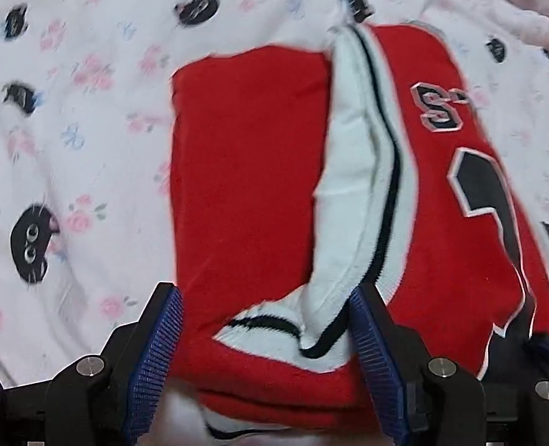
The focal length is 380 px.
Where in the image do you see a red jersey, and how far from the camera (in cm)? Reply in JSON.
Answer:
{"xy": [247, 161], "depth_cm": 16.4}

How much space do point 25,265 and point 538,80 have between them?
0.455 meters

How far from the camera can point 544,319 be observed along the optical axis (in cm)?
14.2

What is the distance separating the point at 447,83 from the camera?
0.671ft

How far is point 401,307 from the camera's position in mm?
128

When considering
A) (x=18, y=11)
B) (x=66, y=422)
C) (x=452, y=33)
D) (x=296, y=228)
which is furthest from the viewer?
(x=452, y=33)

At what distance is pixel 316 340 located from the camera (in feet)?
0.387

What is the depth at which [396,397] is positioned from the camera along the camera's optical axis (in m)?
0.075

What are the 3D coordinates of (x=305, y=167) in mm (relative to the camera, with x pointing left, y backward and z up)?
(-14, -167, 24)

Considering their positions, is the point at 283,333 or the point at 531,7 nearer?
the point at 283,333

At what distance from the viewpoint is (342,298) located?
12.6 centimetres

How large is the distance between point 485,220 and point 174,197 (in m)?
0.136

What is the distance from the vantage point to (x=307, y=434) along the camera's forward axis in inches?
4.54

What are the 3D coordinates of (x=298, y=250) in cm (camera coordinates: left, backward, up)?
(-0.9, -14.3, -1.0)

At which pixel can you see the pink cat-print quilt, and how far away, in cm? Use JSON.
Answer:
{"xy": [9, 147], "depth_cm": 16.0}

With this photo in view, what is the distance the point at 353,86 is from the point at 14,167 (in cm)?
17.5

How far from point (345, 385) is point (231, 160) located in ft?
0.337

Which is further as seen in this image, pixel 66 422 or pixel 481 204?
pixel 481 204

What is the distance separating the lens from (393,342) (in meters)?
0.091
